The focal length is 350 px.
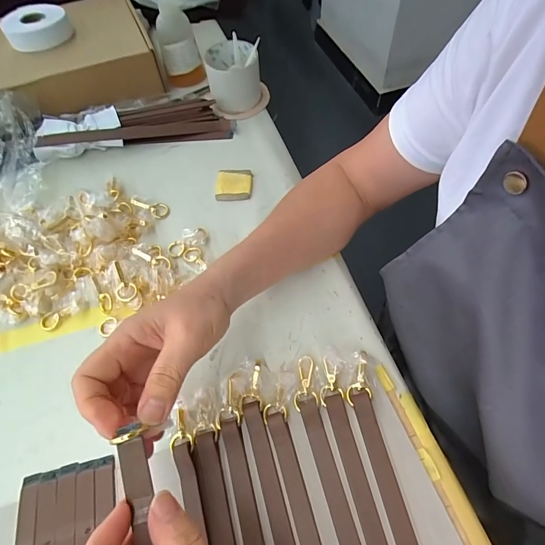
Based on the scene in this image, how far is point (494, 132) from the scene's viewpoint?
0.750 ft

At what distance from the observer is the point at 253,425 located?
12.18 inches

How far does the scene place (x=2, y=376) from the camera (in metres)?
0.35

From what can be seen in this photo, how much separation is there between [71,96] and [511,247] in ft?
1.99

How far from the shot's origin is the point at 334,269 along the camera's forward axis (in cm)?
39.3

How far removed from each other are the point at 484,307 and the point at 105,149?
0.53 meters

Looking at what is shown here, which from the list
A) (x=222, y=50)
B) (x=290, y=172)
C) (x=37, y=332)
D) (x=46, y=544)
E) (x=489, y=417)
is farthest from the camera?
(x=222, y=50)

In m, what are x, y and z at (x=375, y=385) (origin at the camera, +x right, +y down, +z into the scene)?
(0.092, 0.101, 0.311)

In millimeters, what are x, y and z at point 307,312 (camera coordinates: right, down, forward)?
(37, 42, 368)

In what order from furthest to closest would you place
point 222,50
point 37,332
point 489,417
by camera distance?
point 222,50 → point 37,332 → point 489,417

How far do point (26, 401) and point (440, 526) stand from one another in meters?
0.38

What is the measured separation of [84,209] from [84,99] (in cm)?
23.1

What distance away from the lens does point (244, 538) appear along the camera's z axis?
10.70 inches

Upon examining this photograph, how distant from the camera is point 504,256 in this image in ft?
0.76

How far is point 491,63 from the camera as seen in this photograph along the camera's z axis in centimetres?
22.3

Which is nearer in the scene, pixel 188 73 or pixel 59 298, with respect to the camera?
pixel 59 298

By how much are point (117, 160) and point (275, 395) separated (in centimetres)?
42.3

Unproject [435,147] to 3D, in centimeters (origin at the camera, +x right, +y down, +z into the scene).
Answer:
(13.3, -10.2, 28.4)

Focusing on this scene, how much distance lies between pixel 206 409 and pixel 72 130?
0.44 meters

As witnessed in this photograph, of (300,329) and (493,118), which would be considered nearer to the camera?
(493,118)

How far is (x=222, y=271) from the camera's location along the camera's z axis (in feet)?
1.02

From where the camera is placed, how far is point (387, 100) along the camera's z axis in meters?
1.80
